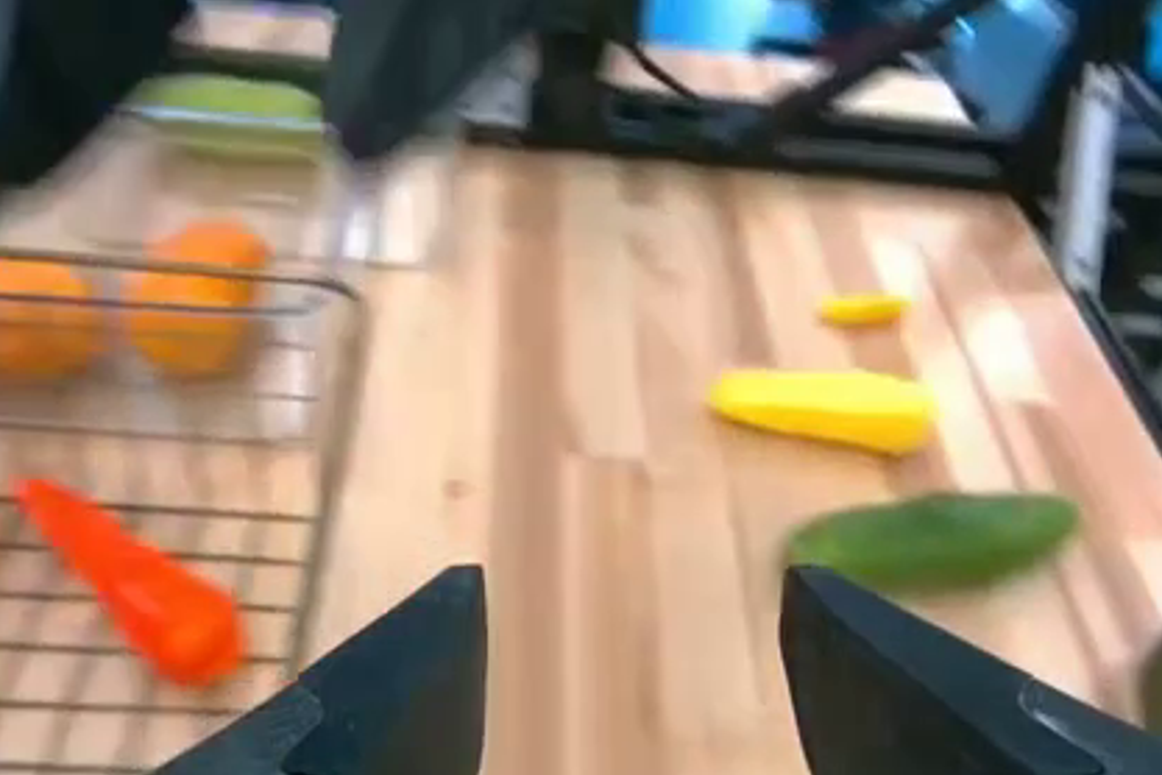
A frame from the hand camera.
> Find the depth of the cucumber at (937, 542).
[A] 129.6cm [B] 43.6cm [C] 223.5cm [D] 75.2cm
B
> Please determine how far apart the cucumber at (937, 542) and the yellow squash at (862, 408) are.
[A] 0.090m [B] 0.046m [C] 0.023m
A
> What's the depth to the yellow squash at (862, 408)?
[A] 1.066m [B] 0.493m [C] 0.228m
B
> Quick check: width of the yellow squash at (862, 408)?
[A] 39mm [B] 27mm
A
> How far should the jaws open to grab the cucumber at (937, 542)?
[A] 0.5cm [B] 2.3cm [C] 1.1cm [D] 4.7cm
D
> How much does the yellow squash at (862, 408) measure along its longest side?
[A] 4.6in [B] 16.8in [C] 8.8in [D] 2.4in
A
